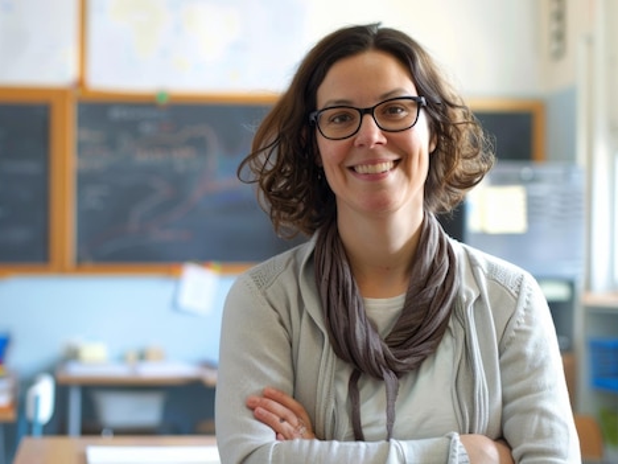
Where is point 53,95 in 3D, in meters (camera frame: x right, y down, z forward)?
(-1.20, -0.64, 4.25)

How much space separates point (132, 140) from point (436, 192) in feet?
9.56

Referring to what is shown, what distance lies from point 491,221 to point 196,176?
140 centimetres

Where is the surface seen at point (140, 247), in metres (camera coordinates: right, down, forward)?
(-0.80, 0.08, 4.31)

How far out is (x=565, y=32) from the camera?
4.44 metres

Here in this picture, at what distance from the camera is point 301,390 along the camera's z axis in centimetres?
145

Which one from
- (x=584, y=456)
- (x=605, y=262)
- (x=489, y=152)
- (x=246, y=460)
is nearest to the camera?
(x=246, y=460)

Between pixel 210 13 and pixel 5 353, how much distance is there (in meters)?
1.86

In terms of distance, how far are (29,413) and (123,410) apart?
1.65 m

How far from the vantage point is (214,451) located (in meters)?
2.05

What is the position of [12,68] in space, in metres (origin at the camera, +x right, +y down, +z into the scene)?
(-1.39, -0.77, 4.24)

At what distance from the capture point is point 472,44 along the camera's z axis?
181 inches

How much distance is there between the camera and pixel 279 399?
1.42 meters

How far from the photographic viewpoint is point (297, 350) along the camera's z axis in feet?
4.82

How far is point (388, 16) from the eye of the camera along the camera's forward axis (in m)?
4.54

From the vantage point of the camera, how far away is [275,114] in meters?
1.57

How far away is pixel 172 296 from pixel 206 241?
0.31 meters

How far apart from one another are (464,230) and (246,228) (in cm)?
107

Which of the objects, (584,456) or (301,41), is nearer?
(584,456)

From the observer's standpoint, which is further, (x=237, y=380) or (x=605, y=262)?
(x=605, y=262)

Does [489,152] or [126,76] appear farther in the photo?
[126,76]

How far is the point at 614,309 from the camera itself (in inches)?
150

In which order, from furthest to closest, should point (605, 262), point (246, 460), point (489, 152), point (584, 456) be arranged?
point (605, 262), point (584, 456), point (489, 152), point (246, 460)
